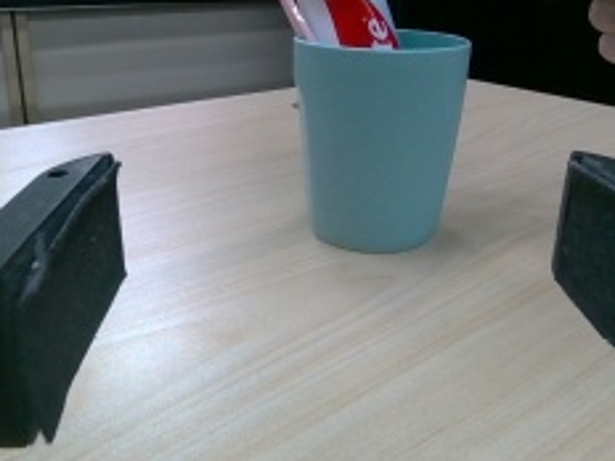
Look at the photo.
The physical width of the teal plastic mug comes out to 7.2 cm.
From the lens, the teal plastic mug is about 25.1 cm away.
